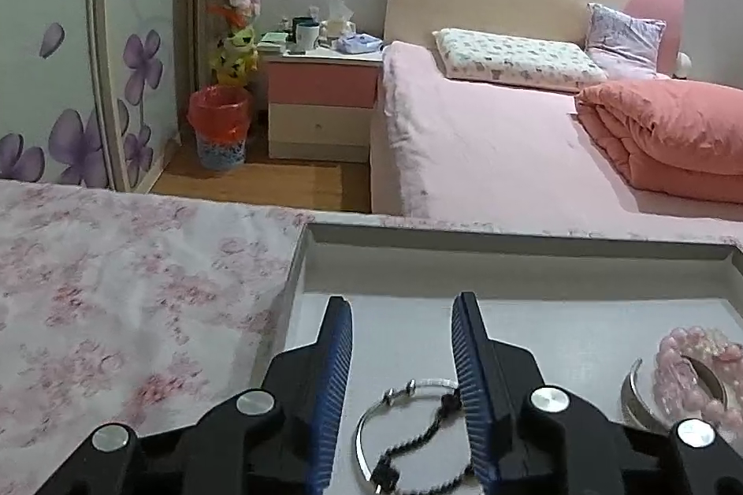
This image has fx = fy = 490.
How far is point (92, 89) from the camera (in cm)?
124.3
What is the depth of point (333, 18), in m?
1.979
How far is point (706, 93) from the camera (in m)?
1.195
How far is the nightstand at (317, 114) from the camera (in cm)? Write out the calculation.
Actual size ≈ 46.9 cm
Endpoints: (315, 159), (321, 47)
Size in pixels = √((321 - 315)² + (159 - 47)²) = 112 px
Distance from the camera = focal length · actual size / size in pixels = 490 · 46.9 / 112 = 205.2 cm
